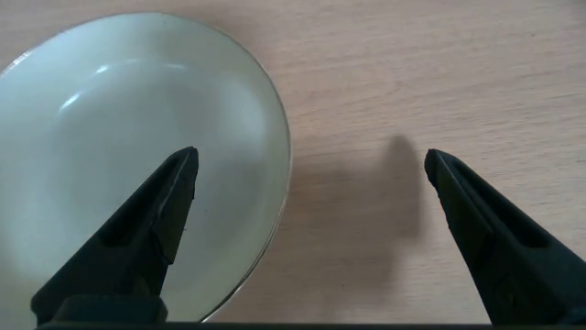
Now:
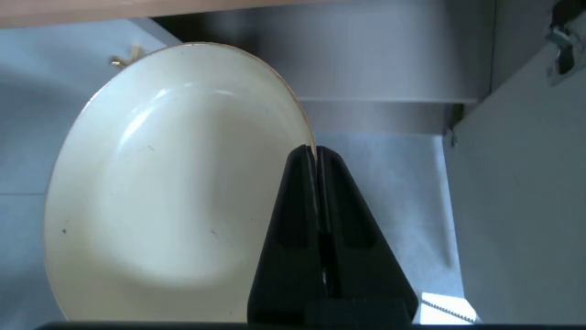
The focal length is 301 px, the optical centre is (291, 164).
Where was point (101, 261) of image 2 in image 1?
out of view
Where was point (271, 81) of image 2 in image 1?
moved
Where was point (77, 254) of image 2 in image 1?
out of view
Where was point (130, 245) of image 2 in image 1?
out of view
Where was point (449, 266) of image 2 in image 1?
out of view
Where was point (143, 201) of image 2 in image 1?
out of view
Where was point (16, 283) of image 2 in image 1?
out of view
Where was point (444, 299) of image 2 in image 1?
out of view
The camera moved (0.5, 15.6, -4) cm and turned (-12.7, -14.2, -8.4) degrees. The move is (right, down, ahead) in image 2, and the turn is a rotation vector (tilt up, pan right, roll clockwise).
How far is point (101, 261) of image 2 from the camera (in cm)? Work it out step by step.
Match in image 1: out of view, so can't triangulate
Estimated depth ≈ 16.9 cm
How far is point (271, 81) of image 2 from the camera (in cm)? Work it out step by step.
Match in image 1: it moved, so can't triangulate
Estimated depth ≈ 15.5 cm
